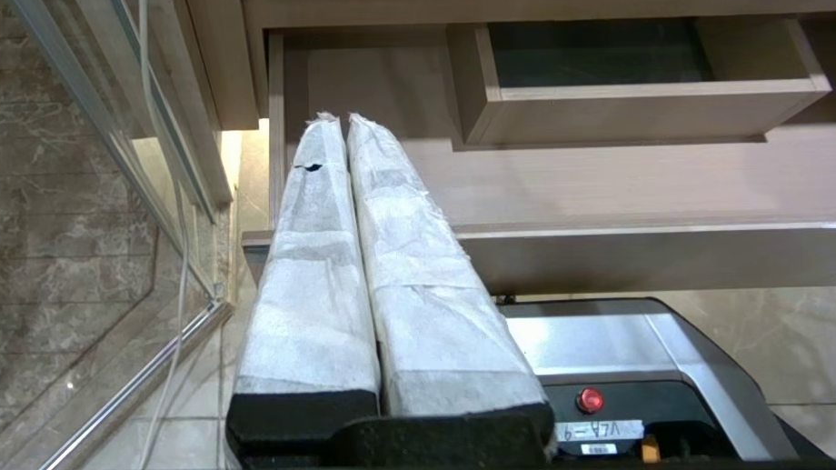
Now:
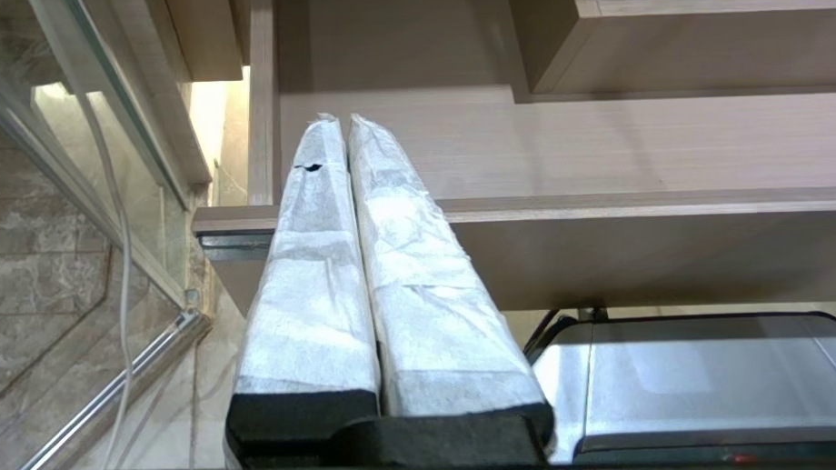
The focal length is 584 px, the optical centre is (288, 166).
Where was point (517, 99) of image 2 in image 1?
[454, 148]
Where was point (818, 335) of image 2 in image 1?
[648, 313]
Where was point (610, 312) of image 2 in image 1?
[517, 298]
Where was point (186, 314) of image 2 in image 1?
[215, 302]
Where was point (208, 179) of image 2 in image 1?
[230, 199]
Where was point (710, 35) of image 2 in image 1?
[582, 109]
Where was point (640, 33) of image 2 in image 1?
[534, 108]
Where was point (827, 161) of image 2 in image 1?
[669, 194]
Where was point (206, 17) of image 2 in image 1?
[235, 90]
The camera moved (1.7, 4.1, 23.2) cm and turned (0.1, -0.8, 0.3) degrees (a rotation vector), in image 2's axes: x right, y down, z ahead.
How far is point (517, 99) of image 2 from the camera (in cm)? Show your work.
In image 1: (454, 148)
Lens distortion: small
Without the rotation = (454, 148) rotated by (-0.1, 0.8, -0.3) degrees = (463, 148)
Shift in x = 463 - 517 = -54 px
Pixels from centre = 463 - 288 = 175 px
Depth = (focal length * move right - pixels from centre * move ahead) / shift = (584 * 1.7 - 175 * 23.2) / (-54) = (992.8 - 4060) / (-54) = -3067.2 / (-54) = 56.8 cm
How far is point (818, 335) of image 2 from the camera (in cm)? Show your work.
In image 1: (648, 313)
Lens distortion: too large to triangulate
Depth by eye ~ 47.4 cm
